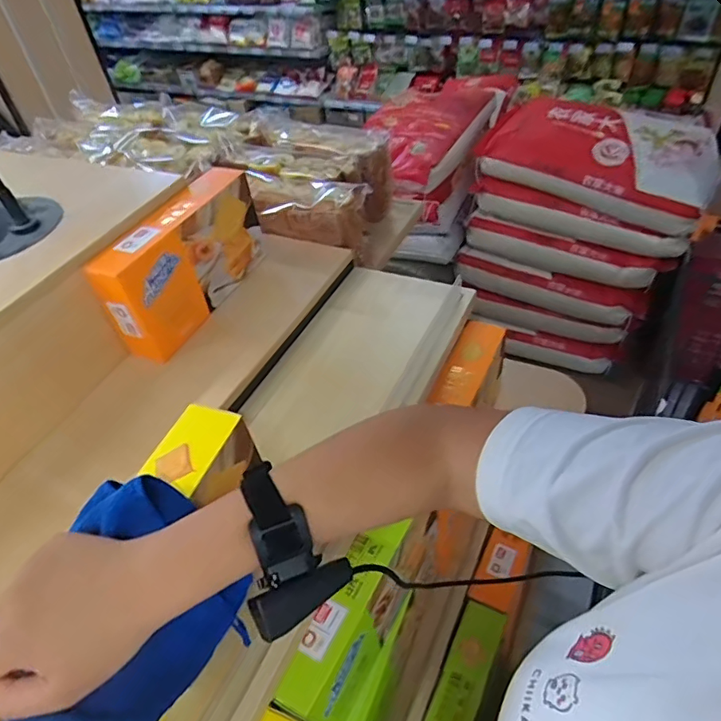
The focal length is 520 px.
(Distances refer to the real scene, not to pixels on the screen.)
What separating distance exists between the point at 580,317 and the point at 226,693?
5.473 feet

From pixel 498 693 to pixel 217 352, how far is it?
0.596 m

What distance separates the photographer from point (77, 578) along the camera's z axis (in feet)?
0.989

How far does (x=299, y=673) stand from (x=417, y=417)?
264mm

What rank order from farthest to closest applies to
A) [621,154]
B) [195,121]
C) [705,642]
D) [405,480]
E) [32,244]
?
1. [621,154]
2. [195,121]
3. [32,244]
4. [405,480]
5. [705,642]

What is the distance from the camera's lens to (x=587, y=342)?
185.6 cm

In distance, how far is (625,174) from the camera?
1.384m

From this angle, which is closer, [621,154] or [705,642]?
[705,642]

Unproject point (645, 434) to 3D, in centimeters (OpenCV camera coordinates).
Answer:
(15.0, 3.9, 27.1)

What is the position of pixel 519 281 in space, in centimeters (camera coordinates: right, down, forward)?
(56.2, -27.8, 184.8)

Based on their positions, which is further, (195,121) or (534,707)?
(195,121)

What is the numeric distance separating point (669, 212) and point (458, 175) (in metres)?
0.615

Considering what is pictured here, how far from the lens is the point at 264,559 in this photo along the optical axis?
12.88 inches

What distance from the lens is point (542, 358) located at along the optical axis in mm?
1971

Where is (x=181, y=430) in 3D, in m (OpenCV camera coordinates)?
(-0.155, 0.061, 0.447)

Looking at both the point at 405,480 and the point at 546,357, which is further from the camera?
the point at 546,357

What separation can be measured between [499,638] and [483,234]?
1.369 meters

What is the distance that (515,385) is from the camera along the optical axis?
4.447 feet

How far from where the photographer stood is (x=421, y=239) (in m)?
1.875

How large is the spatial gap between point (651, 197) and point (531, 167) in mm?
325

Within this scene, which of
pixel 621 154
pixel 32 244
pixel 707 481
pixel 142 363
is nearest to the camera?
pixel 707 481

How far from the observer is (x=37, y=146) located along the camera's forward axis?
1129 mm

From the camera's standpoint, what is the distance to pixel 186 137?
41.43 inches
